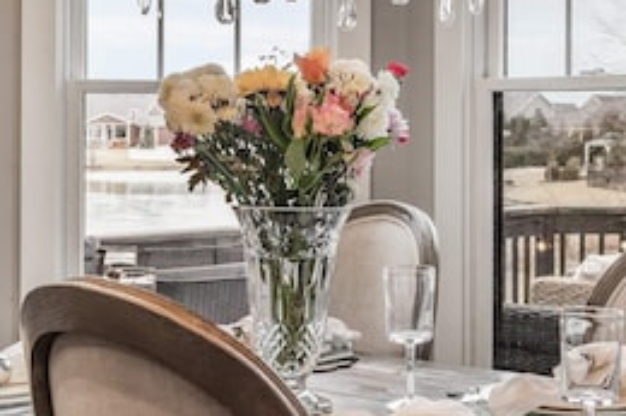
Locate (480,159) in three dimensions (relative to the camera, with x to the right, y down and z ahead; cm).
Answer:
(44, -13, 340)

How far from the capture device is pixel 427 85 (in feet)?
11.4

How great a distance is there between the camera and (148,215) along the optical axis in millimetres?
3613

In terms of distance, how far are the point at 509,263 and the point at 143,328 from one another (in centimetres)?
222

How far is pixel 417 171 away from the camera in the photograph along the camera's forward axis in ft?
11.5

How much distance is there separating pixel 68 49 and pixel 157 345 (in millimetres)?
2427

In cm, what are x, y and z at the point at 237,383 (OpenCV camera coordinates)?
(-7, 17, 124)

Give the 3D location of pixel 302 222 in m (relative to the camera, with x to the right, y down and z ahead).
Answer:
(-0.02, 0.02, 2.02)

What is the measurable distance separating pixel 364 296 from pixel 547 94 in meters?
0.77

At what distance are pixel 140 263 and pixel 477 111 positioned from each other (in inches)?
39.7

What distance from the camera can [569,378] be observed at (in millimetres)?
1634

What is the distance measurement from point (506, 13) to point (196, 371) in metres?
2.32

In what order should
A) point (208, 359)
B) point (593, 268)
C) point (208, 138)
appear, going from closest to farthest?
point (208, 359) < point (208, 138) < point (593, 268)

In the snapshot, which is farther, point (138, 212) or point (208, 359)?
point (138, 212)

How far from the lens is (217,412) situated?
1268 mm

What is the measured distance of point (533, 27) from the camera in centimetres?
333

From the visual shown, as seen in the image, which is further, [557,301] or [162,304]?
[557,301]

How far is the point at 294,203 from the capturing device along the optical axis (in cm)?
203

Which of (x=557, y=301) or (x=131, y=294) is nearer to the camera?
(x=131, y=294)

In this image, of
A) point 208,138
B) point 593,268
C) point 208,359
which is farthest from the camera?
point 593,268

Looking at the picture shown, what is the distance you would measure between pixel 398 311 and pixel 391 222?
92 centimetres

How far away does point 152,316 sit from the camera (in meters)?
1.27

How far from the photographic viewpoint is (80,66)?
359 centimetres
